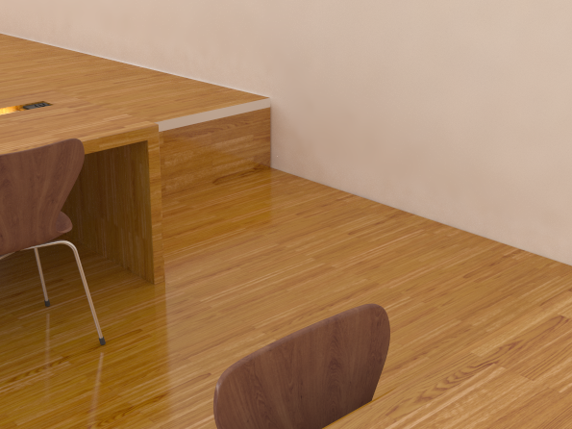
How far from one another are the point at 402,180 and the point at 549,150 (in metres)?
0.74

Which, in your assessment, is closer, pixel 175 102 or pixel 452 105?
pixel 452 105

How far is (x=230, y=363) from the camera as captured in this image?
2.64 m

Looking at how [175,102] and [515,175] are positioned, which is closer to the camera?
[515,175]

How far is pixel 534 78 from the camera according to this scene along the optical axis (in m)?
3.27

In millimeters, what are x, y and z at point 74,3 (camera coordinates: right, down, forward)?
(-1412, -1409, 5550)

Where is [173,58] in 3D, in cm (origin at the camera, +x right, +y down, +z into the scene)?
(-65, -91, 489)

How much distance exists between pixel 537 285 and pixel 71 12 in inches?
147

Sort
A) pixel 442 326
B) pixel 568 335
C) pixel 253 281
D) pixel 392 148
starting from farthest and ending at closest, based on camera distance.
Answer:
pixel 392 148 > pixel 253 281 > pixel 442 326 > pixel 568 335

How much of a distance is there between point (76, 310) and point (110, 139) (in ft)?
2.00

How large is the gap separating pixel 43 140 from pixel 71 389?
0.82 metres

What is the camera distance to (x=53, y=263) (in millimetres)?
3310

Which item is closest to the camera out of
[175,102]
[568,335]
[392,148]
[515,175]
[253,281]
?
[568,335]

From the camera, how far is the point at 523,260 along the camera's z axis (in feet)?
11.1

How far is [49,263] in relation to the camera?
3310 mm

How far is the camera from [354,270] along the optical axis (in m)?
3.28

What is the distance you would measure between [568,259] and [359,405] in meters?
2.10

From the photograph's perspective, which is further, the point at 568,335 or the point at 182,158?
the point at 182,158

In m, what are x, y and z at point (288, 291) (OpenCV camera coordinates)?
(0.01, 0.28, 3.10)

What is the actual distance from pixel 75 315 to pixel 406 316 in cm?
113

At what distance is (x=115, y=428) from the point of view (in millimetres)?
2307

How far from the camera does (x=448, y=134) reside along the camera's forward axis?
3617 millimetres

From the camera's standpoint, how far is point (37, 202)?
2.43 m
